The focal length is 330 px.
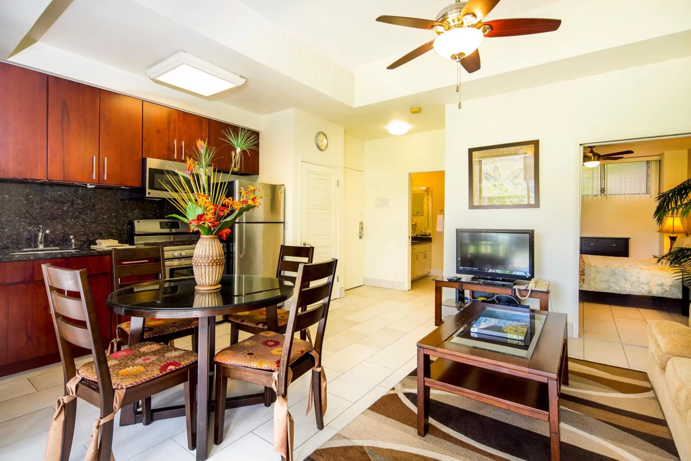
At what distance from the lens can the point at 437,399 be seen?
7.33 feet

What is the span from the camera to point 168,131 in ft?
11.8

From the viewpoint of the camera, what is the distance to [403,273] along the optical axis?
5727 mm

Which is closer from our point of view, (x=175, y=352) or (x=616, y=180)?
(x=175, y=352)

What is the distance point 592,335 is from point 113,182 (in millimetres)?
5122

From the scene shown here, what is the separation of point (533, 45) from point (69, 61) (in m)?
4.22

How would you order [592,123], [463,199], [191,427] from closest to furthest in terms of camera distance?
[191,427] → [592,123] → [463,199]

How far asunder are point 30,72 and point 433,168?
189 inches

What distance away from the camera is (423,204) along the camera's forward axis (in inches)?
301

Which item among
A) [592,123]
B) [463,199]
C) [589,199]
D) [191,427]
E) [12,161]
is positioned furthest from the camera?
[589,199]

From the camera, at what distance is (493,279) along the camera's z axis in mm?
3699

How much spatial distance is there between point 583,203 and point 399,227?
4.55 m

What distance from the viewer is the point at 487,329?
2143mm

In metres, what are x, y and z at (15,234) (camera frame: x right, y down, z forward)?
(-2.86, 0.03, 2.87)

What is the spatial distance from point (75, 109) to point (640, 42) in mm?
4836

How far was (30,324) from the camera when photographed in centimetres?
255

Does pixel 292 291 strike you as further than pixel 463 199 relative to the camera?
No

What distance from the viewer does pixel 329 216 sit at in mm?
4941

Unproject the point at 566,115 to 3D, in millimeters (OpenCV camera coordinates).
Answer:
(2341, -1215, 3514)

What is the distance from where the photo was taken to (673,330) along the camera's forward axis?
2.09m

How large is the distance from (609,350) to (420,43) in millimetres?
3533

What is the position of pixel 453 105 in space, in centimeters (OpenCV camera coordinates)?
(135, -156, 413)

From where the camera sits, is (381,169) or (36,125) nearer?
(36,125)
